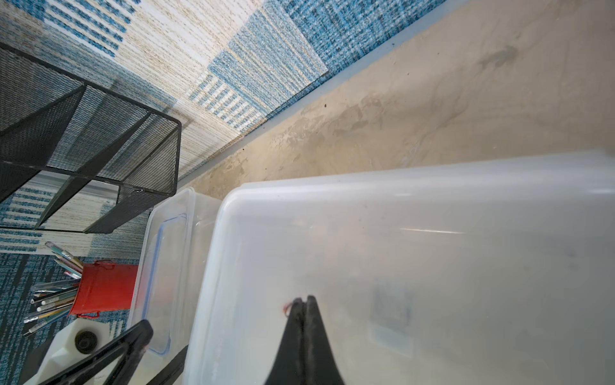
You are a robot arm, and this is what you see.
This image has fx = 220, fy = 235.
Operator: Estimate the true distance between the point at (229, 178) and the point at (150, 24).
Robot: A string stretched from the point at (229, 178) to the point at (150, 24) would measure 22.4 centimetres.
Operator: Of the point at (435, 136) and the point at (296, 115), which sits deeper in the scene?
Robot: Between the point at (435, 136) and the point at (296, 115), the more distant from the lens is the point at (296, 115).
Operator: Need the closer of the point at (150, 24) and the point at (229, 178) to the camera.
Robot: The point at (150, 24) and the point at (229, 178) differ in depth, and the closer of them is the point at (150, 24).
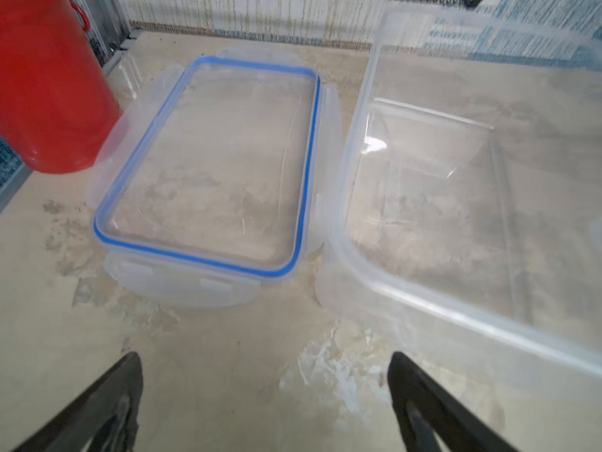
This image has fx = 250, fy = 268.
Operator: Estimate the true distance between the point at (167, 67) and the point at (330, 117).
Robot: A string stretched from the point at (167, 67) to the point at (330, 117) would measure 19.5 centimetres.
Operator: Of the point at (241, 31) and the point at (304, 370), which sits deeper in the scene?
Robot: Between the point at (241, 31) and the point at (304, 370), the more distant from the lens is the point at (241, 31).
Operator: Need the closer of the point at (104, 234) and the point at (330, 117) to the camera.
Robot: The point at (104, 234) and the point at (330, 117) differ in depth, and the closer of them is the point at (104, 234).
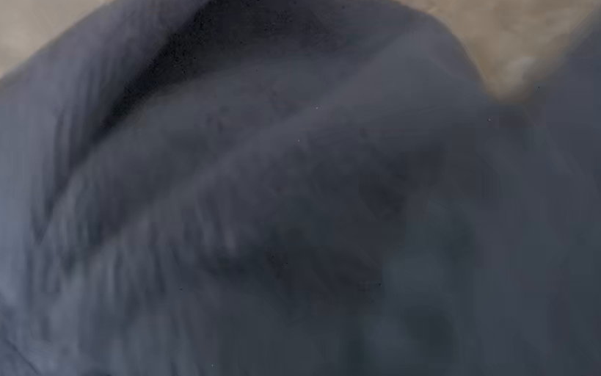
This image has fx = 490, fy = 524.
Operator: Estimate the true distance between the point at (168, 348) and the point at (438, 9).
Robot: A string stretched from the point at (168, 348) to the point at (438, 9) would measure 15.3 centimetres.
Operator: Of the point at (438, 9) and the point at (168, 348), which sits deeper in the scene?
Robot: Between the point at (438, 9) and the point at (168, 348), the more distant from the lens is the point at (438, 9).
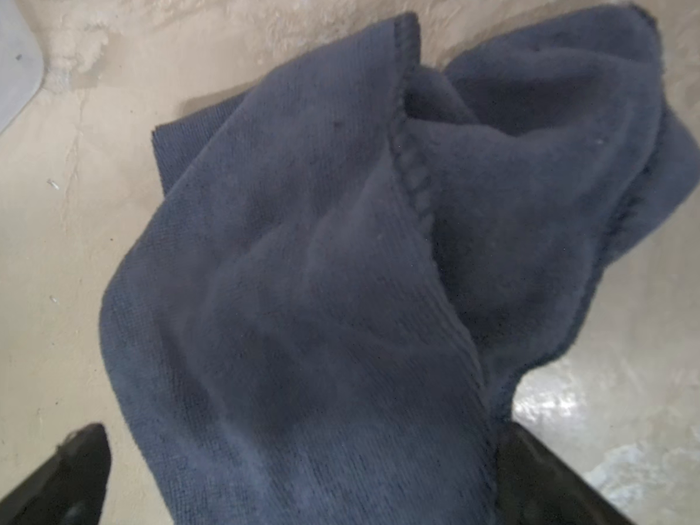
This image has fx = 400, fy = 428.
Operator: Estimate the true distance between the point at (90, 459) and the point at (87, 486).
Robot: A string stretched from the point at (90, 459) to the point at (87, 486) would measure 0.5 centimetres.
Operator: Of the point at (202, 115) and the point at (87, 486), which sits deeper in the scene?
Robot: Between the point at (202, 115) and the point at (87, 486), the more distant from the lens is the point at (202, 115).
